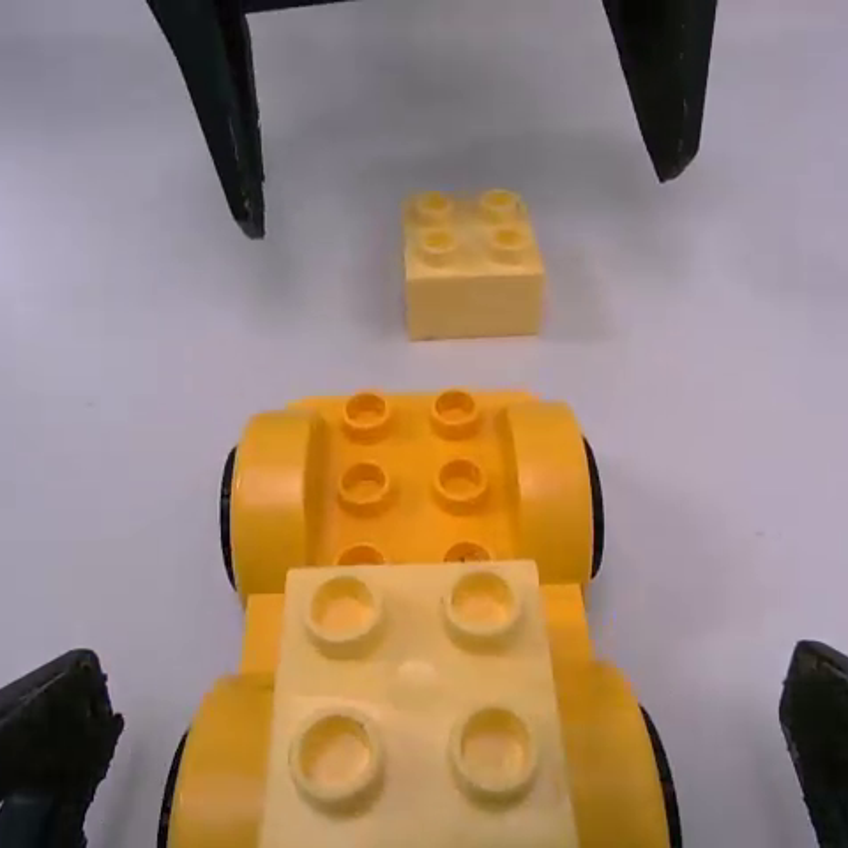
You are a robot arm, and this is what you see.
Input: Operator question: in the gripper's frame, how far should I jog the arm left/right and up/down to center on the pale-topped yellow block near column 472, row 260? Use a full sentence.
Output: The alignment correction needed for the pale-topped yellow block near column 472, row 260 in the gripper frame is 0.006 meters right and 0.038 meters up.
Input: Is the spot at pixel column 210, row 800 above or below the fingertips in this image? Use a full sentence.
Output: The spot at pixel column 210, row 800 appears below the fingertips in the image.
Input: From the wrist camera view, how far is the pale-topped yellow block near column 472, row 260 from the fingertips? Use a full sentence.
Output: The Euclidean distance from the gripper fingertips to the pale-topped yellow block near column 472, row 260 is 0.101 meters.
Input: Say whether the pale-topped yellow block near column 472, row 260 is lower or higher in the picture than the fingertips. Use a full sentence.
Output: The pale-topped yellow block near column 472, row 260 is higher in the picture.
